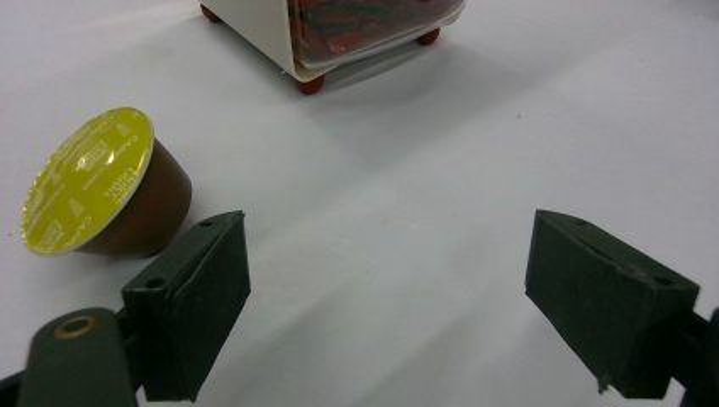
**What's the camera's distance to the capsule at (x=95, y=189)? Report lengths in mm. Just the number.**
108

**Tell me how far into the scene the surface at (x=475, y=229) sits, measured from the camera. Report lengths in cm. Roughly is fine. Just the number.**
14

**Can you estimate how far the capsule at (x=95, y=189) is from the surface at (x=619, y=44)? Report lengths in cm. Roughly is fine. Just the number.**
31

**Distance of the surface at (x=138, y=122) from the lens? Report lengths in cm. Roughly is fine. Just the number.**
12

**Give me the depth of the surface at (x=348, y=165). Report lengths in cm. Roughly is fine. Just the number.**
17

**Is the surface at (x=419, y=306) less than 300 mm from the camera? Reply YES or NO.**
YES

